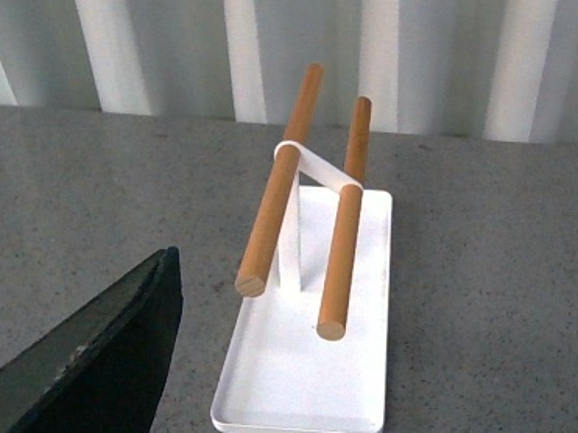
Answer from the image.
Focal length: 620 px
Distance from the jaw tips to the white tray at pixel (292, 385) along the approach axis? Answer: ~19.1 centimeters.
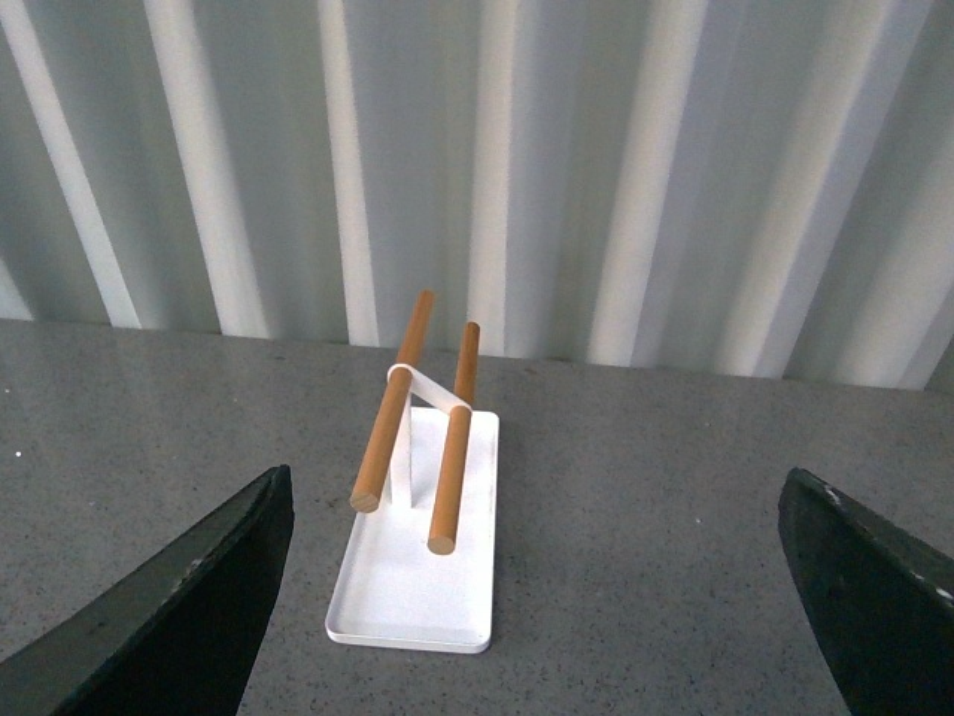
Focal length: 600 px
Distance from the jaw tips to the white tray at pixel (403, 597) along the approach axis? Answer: ~19.1 centimeters.
